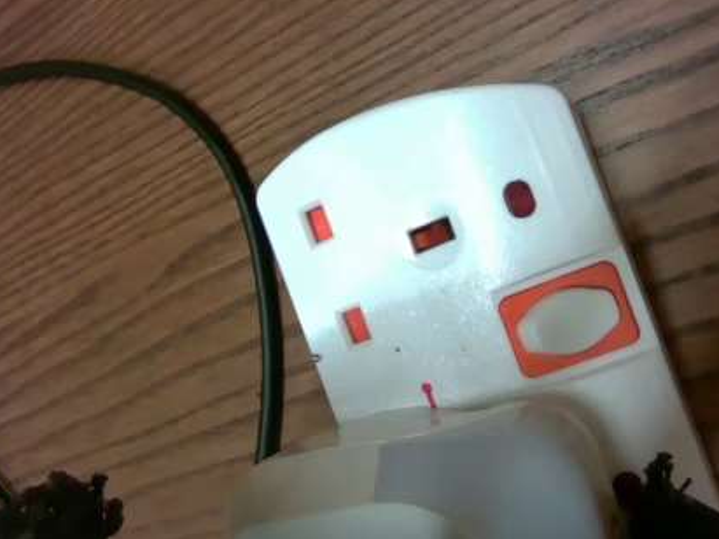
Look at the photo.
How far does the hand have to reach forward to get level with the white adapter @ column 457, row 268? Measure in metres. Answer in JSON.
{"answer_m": 0.026}
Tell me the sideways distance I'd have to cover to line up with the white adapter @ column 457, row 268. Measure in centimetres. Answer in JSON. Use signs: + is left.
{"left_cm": -1.6}
